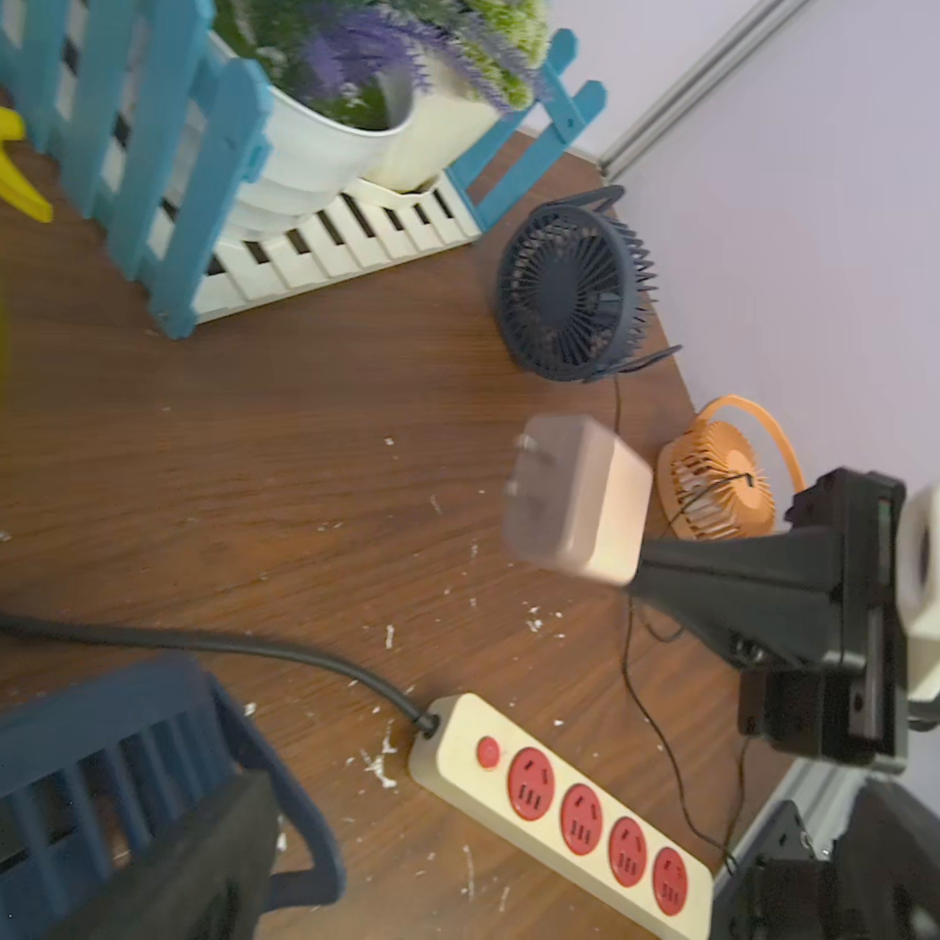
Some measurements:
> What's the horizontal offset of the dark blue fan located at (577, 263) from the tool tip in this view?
Approximately 17 mm to the right.
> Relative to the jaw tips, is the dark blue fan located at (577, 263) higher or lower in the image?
The dark blue fan located at (577, 263) is higher in the image.
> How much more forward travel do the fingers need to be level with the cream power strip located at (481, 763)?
That'd be 168 mm.
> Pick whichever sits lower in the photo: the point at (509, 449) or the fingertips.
The fingertips are lower in the photo.
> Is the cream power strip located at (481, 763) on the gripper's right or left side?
Left, as far as I can tell.
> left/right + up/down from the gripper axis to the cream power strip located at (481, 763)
Move 43 mm to the left and 217 mm down.
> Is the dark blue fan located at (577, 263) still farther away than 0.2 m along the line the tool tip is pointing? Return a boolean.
true
